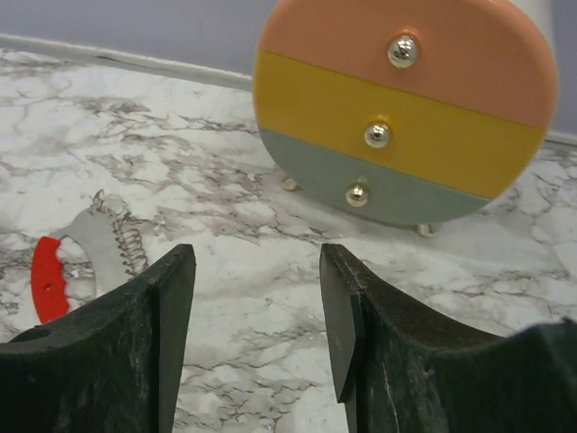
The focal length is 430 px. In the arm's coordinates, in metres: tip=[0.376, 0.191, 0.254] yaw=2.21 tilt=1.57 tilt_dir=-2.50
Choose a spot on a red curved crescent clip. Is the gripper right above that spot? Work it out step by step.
Red curved crescent clip: at (47, 278)
Spot straight below the gripper: (261, 418)
Offset right in the picture ≈ -0.199 m
Offset up in the picture ≈ 0.117 m
Picture right, in the arm's axes = (cos(yaw), sin(yaw)) = (cos(2.21), sin(2.21)) = (-0.597, 0.803)
Picture up, in the arm's axes = (-sin(yaw), cos(yaw)) = (-0.803, -0.597)
Move = offset right · picture right + offset up · picture up = -0.199 · (-0.597, 0.803) + 0.117 · (-0.803, -0.597) = (0.025, -0.230) m
Target = tip + move = (0.376, 0.191) + (0.025, -0.230) = (0.401, -0.039) m
Distance to move = √(0.025² + (-0.230)²) = 0.231 m
Lined up (within 0.02 m)? 0.231 ≥ 0.02, so no
